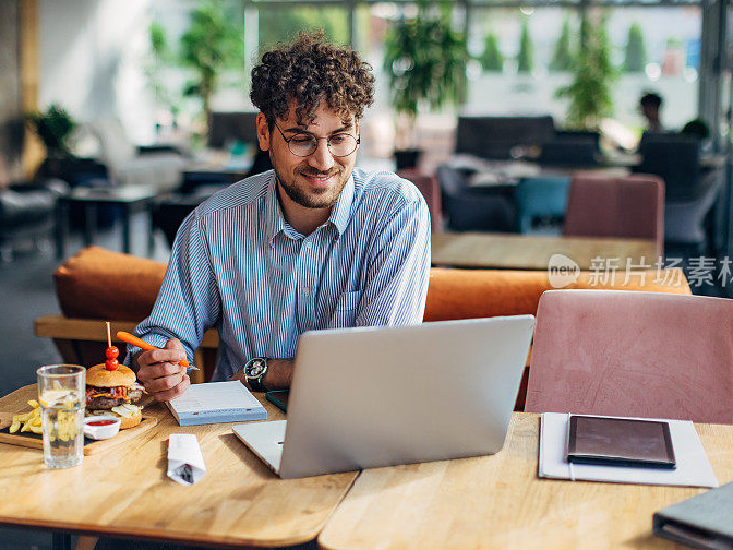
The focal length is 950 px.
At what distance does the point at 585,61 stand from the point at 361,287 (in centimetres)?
1057

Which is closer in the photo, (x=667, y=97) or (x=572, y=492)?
(x=572, y=492)

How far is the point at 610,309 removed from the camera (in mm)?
2162

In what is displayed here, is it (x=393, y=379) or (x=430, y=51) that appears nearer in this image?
(x=393, y=379)

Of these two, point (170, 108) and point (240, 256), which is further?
point (170, 108)

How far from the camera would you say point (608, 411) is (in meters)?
2.16

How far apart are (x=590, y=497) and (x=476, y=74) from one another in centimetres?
1183

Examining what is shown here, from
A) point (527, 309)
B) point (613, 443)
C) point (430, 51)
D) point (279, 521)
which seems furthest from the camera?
point (430, 51)

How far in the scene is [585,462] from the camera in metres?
1.60

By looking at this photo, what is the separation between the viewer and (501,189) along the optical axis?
7919 mm

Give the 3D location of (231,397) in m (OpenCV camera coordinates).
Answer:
(-0.27, 0.24, 1.89)

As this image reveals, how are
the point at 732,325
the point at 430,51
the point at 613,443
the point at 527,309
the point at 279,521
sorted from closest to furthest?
the point at 279,521
the point at 613,443
the point at 732,325
the point at 527,309
the point at 430,51

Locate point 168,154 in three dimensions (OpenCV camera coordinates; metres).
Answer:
(-2.38, -1.45, 11.39)

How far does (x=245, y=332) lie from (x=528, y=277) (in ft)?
3.69

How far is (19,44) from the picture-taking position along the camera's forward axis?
10.8 m

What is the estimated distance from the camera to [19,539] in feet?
9.74

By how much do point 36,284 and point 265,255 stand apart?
5358 millimetres

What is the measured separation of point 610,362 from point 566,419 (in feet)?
1.25

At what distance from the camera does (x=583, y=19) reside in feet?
40.5

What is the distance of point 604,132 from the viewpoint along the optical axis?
12.1 metres

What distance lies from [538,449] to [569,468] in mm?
113

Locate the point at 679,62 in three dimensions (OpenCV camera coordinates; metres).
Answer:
(4.01, -2.72, 12.25)

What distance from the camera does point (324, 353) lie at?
1388 millimetres
